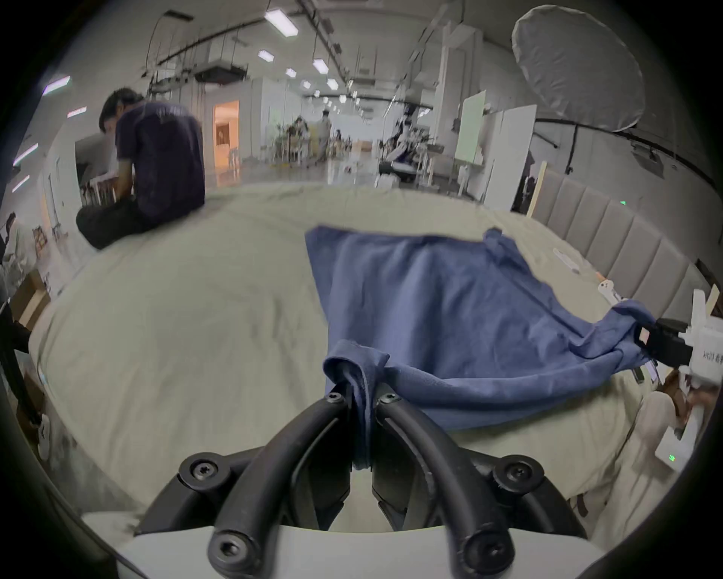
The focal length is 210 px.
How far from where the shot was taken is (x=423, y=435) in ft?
0.205

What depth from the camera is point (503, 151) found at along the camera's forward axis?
2391 mm

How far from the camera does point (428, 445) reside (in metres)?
0.058
